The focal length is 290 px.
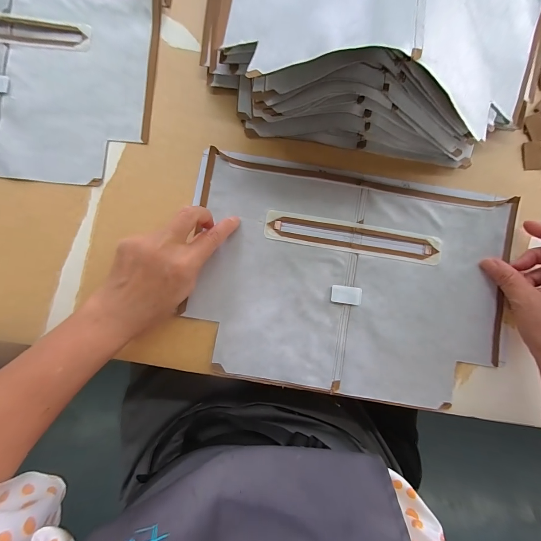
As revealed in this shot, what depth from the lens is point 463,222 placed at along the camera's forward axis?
32.2 cm

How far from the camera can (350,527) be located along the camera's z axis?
206mm

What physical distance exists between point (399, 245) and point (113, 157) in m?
0.342

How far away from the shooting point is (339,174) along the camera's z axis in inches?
12.94

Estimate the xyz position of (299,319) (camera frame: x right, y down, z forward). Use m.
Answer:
(0.033, 0.054, 0.321)

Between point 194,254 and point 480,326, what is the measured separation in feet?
1.056

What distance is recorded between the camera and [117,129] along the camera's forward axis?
0.334 metres

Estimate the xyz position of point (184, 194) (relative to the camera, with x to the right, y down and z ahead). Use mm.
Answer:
(-100, -88, 337)

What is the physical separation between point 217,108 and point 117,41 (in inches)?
5.47

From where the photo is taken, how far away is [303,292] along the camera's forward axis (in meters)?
0.323

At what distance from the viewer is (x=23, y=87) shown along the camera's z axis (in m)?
0.330

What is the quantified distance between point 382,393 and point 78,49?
52.2 centimetres

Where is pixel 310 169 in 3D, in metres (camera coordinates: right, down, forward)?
(0.046, -0.117, 0.333)

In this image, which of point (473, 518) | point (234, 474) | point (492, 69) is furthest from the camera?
point (473, 518)

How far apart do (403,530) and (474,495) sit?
1.196 metres

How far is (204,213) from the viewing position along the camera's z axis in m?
0.289

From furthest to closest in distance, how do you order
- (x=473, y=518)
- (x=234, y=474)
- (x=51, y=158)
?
(x=473, y=518) > (x=51, y=158) > (x=234, y=474)

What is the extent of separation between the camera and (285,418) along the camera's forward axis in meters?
0.349

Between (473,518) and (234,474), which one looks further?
(473,518)

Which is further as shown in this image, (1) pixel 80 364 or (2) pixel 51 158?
(2) pixel 51 158

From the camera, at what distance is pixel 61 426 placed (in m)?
1.035

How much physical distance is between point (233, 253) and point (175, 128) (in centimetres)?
16.3

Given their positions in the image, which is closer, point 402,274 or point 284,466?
point 284,466
